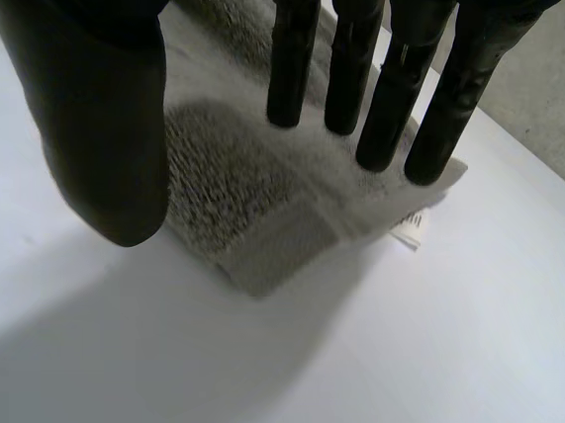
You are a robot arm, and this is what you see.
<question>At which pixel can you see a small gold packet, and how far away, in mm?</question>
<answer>not in the image</answer>
